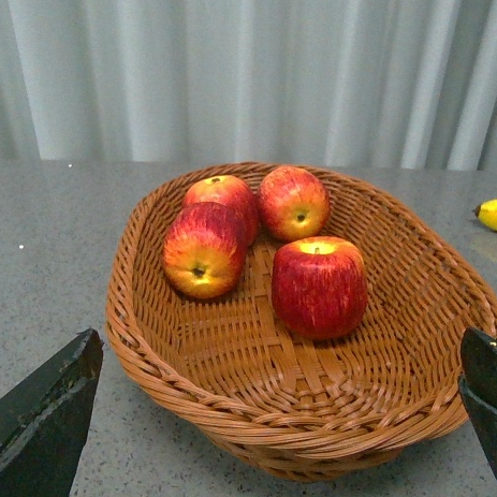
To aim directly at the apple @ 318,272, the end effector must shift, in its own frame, down.
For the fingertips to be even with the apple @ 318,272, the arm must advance 5.8 in.
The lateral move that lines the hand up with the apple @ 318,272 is 1.7 in right.
